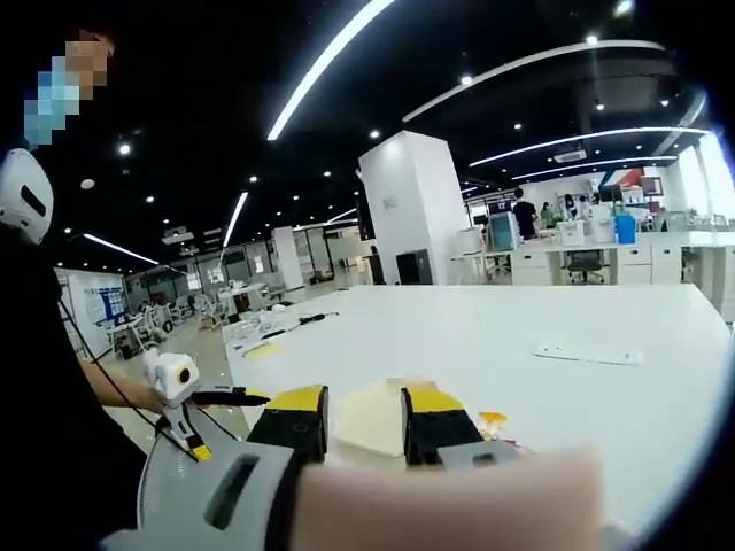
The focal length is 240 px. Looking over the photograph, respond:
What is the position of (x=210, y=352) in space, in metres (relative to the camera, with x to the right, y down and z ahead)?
(-2.454, 1.154, 3.175)

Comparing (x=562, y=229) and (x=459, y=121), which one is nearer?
(x=562, y=229)

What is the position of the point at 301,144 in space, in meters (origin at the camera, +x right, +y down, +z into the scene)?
(-0.897, -1.934, 2.958)

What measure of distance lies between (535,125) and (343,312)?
449.9 centimetres

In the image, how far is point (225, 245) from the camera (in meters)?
5.587

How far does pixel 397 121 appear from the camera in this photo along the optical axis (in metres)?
2.798

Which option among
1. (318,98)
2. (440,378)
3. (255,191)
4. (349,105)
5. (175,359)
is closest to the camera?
(175,359)

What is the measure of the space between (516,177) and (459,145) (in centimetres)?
296.8

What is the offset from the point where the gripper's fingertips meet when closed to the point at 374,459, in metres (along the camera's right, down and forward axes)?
(0.004, 0.220, 0.170)

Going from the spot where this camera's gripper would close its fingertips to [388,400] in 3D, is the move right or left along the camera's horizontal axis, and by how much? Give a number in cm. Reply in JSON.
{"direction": "right", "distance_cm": 3.6}

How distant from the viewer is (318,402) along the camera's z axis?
8.6 centimetres

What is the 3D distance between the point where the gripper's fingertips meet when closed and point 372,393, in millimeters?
381

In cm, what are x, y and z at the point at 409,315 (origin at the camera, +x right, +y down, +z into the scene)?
(18.5, 14.3, 98.9)

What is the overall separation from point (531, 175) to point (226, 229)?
8.206m

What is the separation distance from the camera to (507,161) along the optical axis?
183.14 inches

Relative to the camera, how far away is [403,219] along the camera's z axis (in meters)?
3.191

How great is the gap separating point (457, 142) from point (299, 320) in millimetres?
4146

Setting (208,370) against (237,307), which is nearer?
(208,370)

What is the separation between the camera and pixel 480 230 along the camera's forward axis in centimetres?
260.3

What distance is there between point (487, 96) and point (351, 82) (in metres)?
1.794

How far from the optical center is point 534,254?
1.913m

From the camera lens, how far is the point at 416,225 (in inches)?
119.85

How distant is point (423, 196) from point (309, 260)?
3591 millimetres

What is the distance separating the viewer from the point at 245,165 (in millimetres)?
3096

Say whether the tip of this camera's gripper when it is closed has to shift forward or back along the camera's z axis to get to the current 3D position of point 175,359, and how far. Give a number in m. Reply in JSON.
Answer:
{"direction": "forward", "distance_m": 0.117}

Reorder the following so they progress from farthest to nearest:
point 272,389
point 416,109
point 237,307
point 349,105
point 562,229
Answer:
1. point 237,307
2. point 416,109
3. point 349,105
4. point 562,229
5. point 272,389

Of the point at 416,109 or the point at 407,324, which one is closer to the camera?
the point at 407,324
